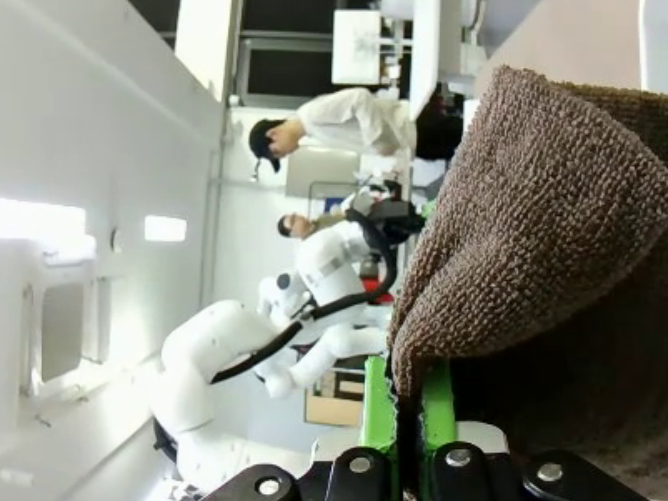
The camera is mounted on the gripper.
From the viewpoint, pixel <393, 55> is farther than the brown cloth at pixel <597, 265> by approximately 535.0 cm.
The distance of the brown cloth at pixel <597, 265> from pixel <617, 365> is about 4.4 cm.
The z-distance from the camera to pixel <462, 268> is 11.6 cm.
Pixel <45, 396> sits 294.0 cm from the camera.
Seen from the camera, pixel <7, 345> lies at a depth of 255.9 cm.
